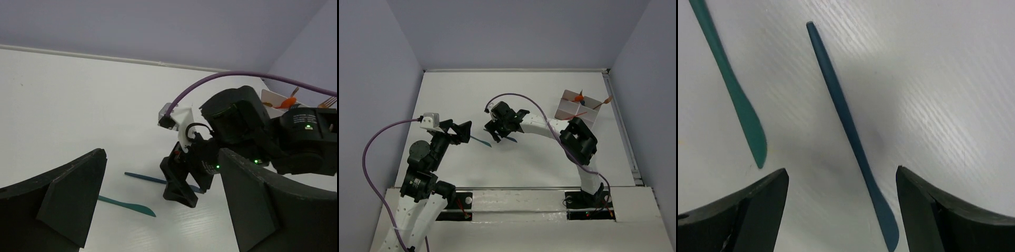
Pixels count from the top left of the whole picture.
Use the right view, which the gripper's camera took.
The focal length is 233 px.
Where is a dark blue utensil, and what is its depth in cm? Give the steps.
Location: (847, 125)
Edge pixels: (812, 21), (896, 246)
Apparent span = √((896 - 812)² + (246 - 21)²) = 240 px
Real span ≈ 18.2 cm
Depth = focal length · real span / apparent span = 233 · 18.2 / 240 = 17.7 cm
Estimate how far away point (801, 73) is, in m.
0.154
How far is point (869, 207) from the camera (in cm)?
18.4
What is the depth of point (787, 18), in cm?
14.4
